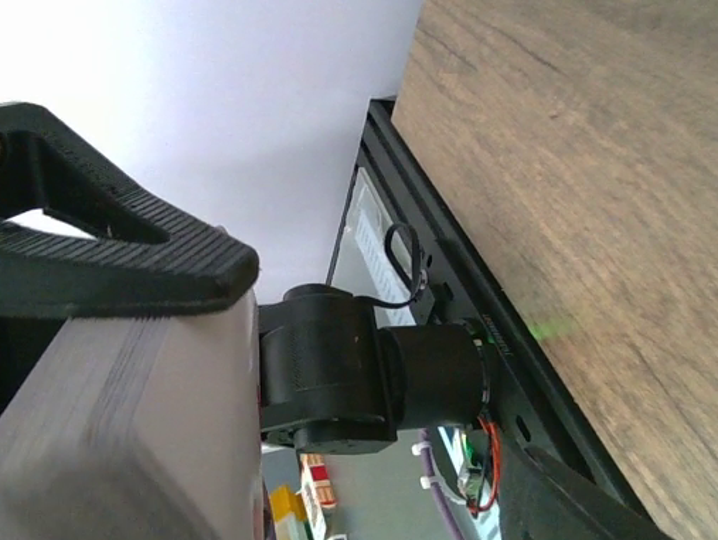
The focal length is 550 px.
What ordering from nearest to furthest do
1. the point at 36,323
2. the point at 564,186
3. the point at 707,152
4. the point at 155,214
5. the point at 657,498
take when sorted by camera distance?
the point at 155,214 → the point at 36,323 → the point at 707,152 → the point at 657,498 → the point at 564,186

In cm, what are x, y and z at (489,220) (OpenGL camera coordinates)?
(8.1, 3.1, -35.3)

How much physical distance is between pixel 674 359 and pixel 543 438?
0.08 m

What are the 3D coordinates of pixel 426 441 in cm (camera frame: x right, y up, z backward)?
(5.1, -13.0, -42.2)

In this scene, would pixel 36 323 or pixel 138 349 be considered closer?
pixel 138 349

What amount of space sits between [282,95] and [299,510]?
1165 millimetres

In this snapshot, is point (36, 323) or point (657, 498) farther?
point (657, 498)

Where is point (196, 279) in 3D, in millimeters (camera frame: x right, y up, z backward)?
(-25, -2, -83)

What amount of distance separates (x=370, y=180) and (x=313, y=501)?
1.325 ft

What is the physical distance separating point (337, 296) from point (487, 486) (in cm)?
14.6

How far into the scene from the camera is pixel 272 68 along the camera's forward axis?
504 mm

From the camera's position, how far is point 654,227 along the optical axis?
236mm

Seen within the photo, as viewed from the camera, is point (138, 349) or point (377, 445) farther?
point (377, 445)

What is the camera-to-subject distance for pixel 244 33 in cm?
47.6

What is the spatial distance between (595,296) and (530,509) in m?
0.20

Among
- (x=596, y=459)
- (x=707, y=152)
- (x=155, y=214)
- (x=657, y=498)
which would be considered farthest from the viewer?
(x=596, y=459)

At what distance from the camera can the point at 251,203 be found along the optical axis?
0.60m

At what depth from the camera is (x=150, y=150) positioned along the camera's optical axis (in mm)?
525

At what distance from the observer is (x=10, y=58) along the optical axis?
437 millimetres

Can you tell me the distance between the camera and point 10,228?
8.3 centimetres

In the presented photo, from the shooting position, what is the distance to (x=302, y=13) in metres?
0.48

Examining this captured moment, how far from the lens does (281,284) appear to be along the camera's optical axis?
692mm

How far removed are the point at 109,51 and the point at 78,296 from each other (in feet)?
1.48
